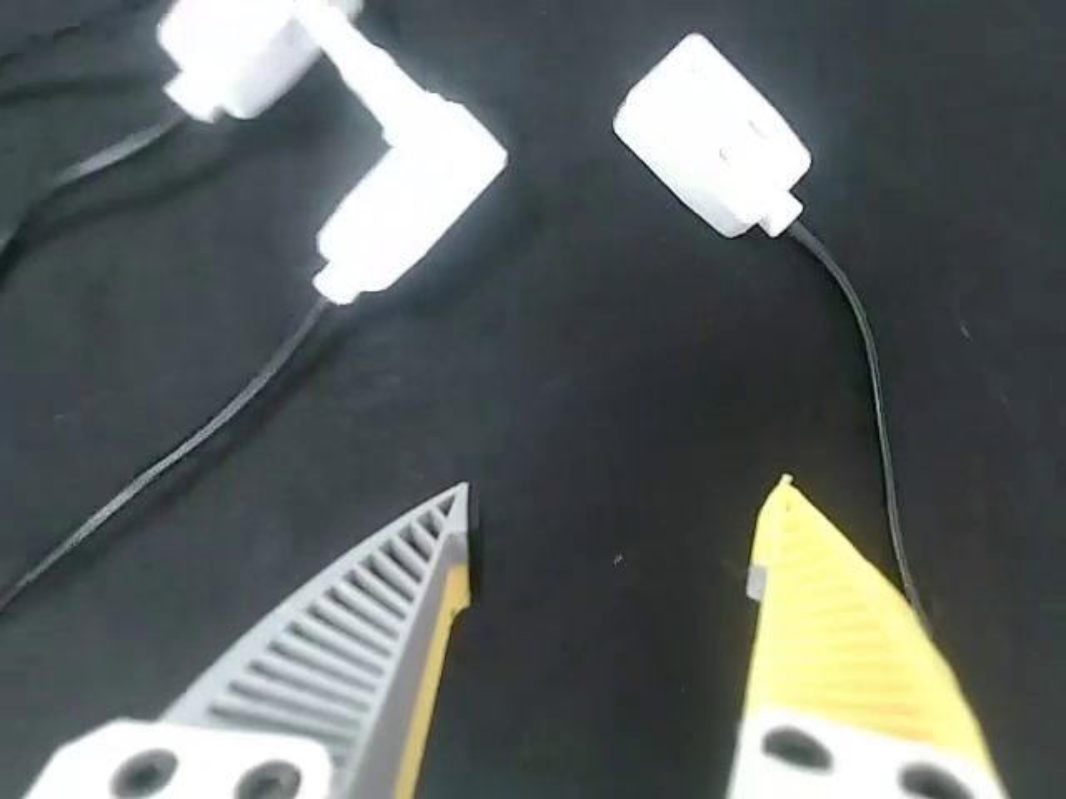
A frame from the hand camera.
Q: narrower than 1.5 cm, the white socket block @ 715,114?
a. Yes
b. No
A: b.
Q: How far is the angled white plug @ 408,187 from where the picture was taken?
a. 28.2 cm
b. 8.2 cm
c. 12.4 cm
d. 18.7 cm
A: d.
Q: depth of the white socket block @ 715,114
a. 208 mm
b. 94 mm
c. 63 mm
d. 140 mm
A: a.
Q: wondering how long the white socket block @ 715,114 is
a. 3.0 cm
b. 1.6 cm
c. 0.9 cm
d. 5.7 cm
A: d.
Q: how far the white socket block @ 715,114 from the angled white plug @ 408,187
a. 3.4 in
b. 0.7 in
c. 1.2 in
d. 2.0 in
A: a.
